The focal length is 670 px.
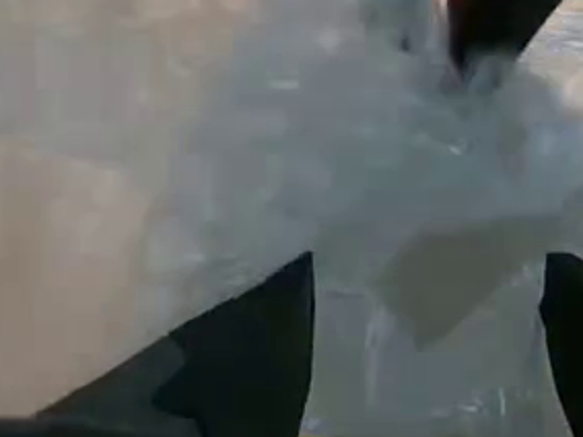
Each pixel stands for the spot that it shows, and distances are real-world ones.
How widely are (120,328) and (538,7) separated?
15.5cm

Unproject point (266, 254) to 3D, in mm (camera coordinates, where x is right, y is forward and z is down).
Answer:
(-7, 211, 11)

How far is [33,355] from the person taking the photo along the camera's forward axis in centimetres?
20.5

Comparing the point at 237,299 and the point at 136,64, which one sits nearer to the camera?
the point at 237,299

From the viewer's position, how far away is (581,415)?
0.087 metres

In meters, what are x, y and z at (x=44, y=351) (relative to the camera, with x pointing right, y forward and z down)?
(-0.071, 0.206, 0.038)

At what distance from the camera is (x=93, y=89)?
10.10 inches

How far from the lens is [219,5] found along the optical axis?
11.37 inches

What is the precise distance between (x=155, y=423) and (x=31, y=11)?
0.260 m

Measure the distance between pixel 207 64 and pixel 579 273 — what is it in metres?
0.194

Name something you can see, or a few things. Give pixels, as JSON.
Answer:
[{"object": "mug", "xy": [417, 413]}]

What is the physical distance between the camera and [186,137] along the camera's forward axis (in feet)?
0.781

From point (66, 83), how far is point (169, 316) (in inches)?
4.05

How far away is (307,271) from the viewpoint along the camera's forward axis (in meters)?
0.101

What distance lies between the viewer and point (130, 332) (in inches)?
8.28

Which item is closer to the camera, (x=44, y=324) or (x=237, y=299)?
(x=237, y=299)

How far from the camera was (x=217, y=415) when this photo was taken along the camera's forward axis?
0.208 feet
